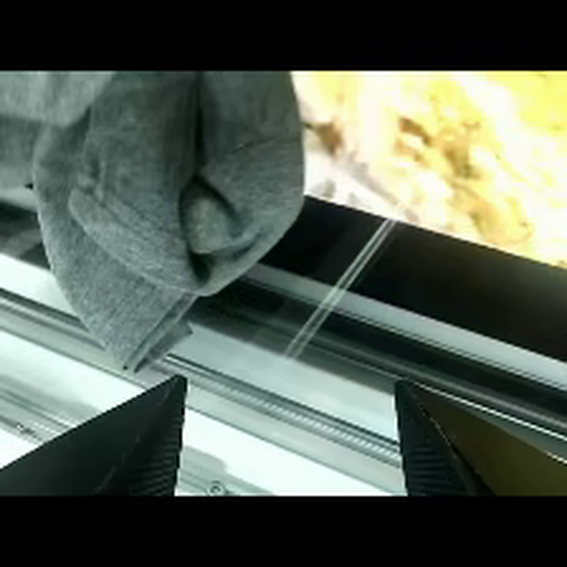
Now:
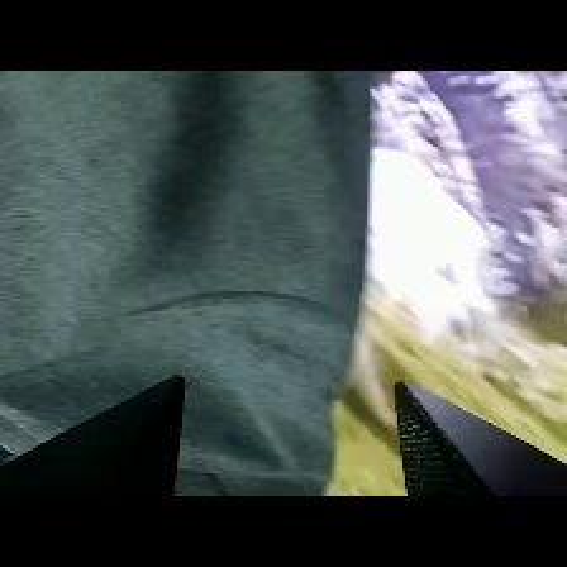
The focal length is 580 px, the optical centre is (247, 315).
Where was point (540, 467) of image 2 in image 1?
on the gripper
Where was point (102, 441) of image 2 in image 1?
on the gripper
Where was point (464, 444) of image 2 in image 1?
on the gripper
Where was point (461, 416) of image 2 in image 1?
on the gripper
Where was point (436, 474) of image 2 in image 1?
on the gripper
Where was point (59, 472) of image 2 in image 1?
on the gripper
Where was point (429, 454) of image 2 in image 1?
on the gripper
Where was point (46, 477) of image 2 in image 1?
on the gripper
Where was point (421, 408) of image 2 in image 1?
on the gripper
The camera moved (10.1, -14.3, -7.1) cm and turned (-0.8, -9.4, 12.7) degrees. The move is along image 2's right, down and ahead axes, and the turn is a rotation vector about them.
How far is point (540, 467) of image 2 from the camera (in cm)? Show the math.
In image 1: it moves with the camera, so can't triangulate
Depth by eye ≈ 11.4 cm
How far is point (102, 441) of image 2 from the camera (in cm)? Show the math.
In image 1: it moves with the camera, so can't triangulate
Depth by eye ≈ 12.5 cm
